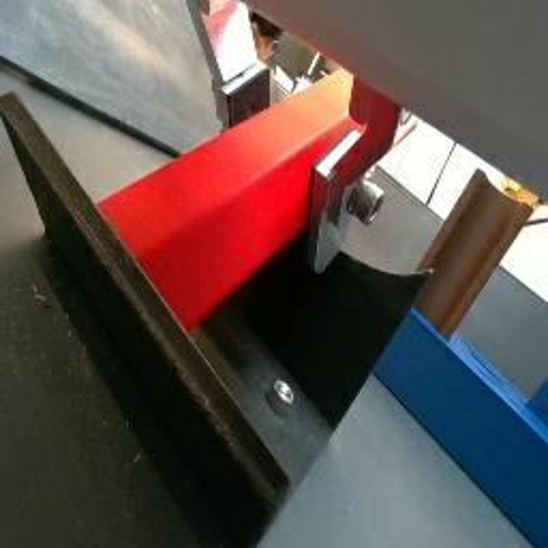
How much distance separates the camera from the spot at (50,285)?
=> 11.4 cm
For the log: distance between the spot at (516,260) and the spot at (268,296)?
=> 59.3 cm
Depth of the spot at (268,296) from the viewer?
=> 16.9 cm
